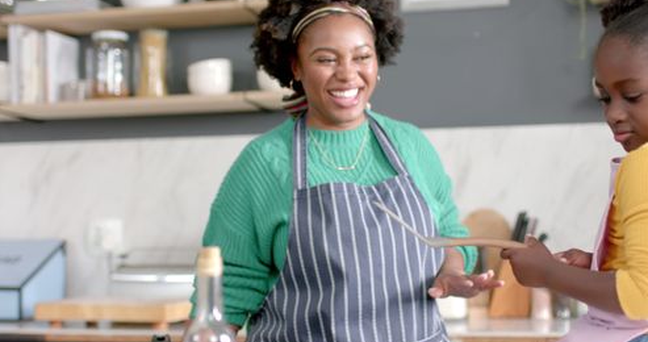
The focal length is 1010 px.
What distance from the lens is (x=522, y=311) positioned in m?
3.10

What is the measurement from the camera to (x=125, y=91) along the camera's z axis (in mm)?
3541

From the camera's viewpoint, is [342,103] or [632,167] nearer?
[632,167]

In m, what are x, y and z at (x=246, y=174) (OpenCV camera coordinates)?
(-0.14, 0.01, 1.87)

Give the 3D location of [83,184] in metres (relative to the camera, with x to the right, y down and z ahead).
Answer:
(-0.88, 0.05, 3.76)

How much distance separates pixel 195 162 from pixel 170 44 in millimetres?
440

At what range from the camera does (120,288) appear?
329 cm

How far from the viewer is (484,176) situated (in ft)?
11.0

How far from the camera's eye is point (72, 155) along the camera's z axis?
12.4 ft

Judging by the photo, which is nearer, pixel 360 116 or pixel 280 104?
pixel 360 116

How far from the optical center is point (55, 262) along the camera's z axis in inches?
142

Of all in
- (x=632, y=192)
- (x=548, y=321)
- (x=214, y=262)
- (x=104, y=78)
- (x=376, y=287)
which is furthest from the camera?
(x=104, y=78)

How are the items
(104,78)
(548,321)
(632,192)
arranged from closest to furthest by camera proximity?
(632,192)
(548,321)
(104,78)

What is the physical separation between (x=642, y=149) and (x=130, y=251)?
104 inches

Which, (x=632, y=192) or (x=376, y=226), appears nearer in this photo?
(x=632, y=192)

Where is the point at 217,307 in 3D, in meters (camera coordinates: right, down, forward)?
(-0.12, 0.15, 1.11)

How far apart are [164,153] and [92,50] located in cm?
44

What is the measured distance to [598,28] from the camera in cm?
326

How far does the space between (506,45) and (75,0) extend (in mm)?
1489

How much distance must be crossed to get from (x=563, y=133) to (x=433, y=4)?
61 cm

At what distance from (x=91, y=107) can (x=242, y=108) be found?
20.1 inches

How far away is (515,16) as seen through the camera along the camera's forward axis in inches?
132

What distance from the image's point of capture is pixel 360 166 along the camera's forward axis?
1.91 meters
